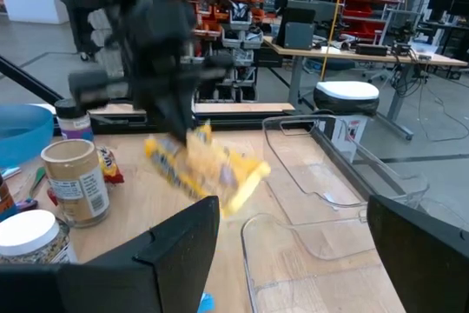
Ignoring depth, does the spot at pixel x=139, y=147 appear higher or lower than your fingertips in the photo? Higher
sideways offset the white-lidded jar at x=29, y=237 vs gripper Left 21.5cm
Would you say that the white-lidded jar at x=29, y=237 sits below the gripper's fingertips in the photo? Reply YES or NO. YES
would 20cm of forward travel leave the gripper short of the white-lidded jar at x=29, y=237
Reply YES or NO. NO
